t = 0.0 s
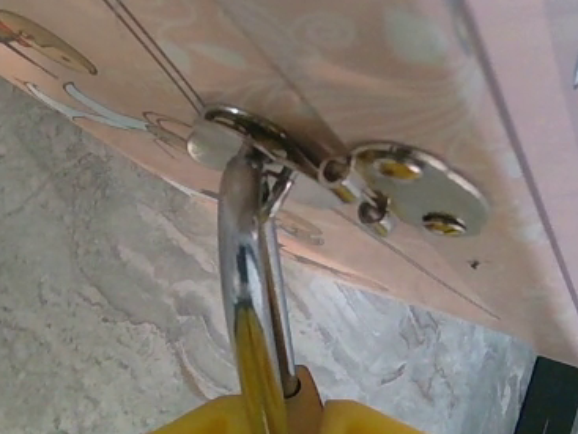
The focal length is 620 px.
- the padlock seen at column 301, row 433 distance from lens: 0.078 meters
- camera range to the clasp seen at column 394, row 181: 0.070 meters
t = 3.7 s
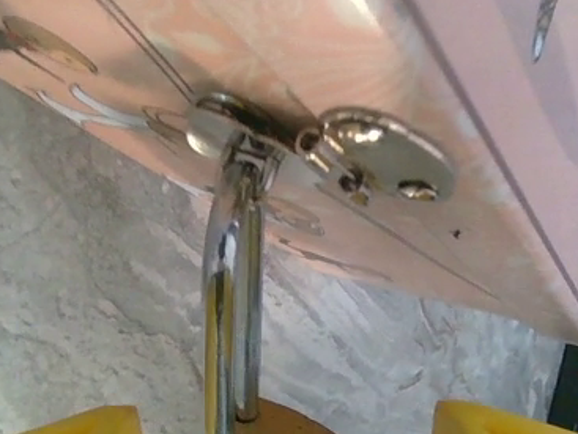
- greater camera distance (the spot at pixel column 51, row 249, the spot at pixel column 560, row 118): the spot at pixel column 51, row 249
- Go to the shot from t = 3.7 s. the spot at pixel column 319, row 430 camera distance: 0.111 meters
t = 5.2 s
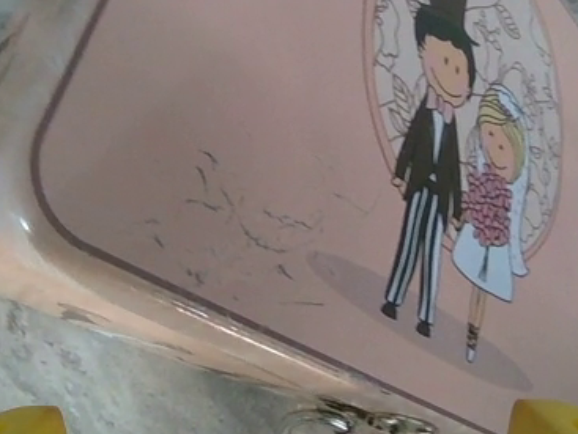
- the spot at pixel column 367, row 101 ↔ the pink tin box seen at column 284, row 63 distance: 0.028 meters
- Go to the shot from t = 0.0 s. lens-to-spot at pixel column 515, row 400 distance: 0.499 meters
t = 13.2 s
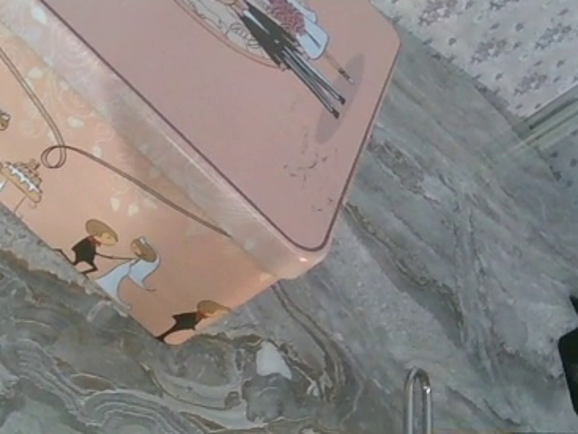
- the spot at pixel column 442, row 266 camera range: 0.468 meters
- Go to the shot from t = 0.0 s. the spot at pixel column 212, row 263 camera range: 0.158 meters
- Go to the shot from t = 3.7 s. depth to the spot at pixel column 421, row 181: 0.078 meters
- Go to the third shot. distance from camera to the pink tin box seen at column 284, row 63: 0.138 meters
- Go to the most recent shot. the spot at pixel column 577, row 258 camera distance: 0.714 meters
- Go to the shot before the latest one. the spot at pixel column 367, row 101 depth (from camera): 0.156 meters
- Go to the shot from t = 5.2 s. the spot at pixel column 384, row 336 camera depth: 0.151 meters
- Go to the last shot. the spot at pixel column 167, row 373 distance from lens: 0.251 meters
